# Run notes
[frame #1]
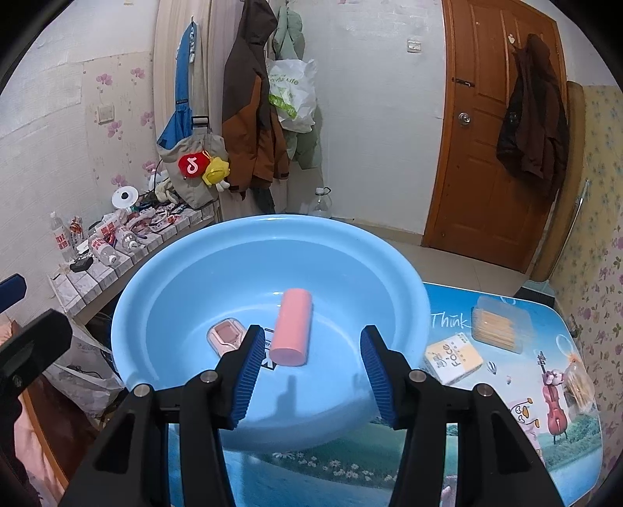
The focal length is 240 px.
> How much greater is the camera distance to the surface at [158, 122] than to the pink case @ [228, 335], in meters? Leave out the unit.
0.639
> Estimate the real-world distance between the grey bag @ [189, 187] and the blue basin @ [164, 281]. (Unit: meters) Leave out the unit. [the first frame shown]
0.778
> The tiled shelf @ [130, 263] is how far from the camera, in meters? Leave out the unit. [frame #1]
0.620
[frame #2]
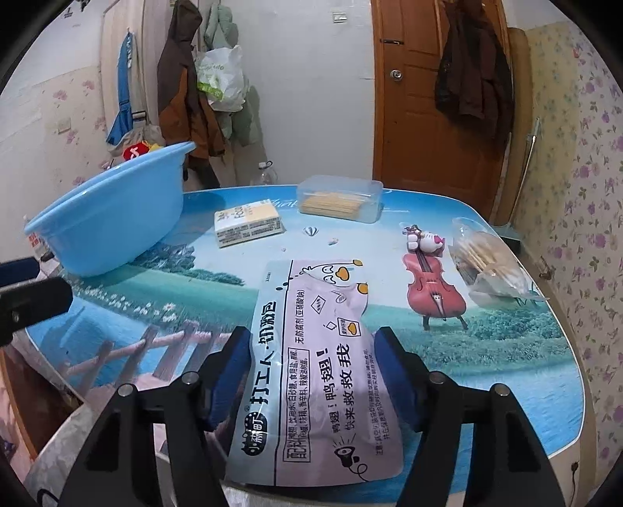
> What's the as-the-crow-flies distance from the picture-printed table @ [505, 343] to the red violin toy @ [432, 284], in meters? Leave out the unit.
0.074
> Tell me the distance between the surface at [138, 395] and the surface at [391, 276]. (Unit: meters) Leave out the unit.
0.172
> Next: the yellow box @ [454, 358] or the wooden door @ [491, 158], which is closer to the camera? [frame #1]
yellow box
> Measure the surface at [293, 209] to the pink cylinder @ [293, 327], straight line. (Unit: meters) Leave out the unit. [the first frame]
1.569
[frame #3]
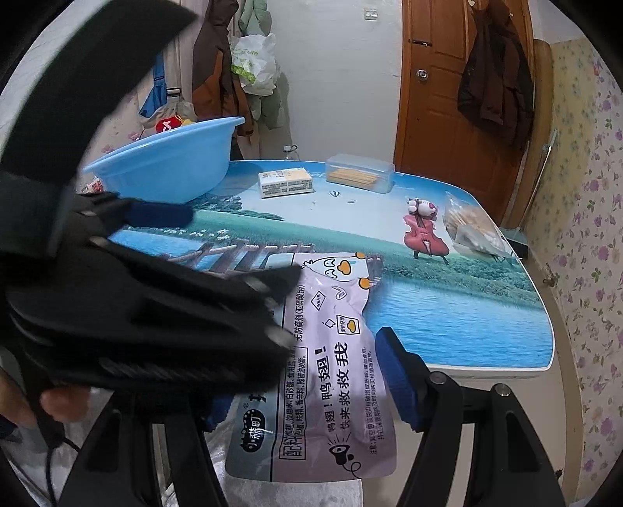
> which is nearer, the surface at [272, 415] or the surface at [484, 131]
surface at [272, 415]
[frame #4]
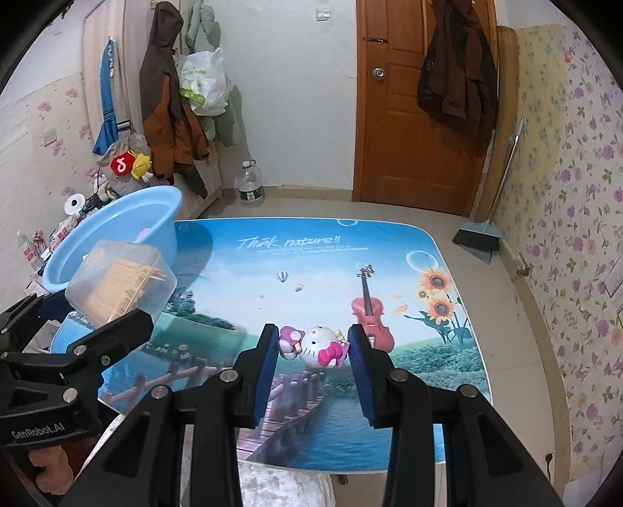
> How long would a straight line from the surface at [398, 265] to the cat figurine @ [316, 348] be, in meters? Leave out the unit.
0.239
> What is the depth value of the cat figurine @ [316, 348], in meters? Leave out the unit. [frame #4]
0.106
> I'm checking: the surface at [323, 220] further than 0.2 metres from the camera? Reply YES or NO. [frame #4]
YES
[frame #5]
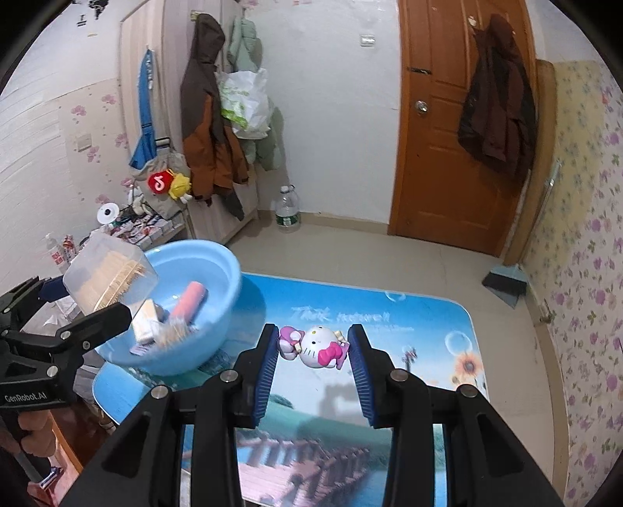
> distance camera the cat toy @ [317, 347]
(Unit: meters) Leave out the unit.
0.108
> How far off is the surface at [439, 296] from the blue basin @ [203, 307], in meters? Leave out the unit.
1.155
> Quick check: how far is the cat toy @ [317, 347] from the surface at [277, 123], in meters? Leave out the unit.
1.608
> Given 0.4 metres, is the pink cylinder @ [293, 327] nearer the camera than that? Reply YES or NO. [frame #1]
YES
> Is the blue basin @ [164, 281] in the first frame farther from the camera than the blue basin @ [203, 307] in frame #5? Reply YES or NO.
NO
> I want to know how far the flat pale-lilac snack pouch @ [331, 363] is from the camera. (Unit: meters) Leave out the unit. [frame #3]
0.105
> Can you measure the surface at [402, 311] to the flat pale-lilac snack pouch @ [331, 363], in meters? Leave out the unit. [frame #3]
0.065
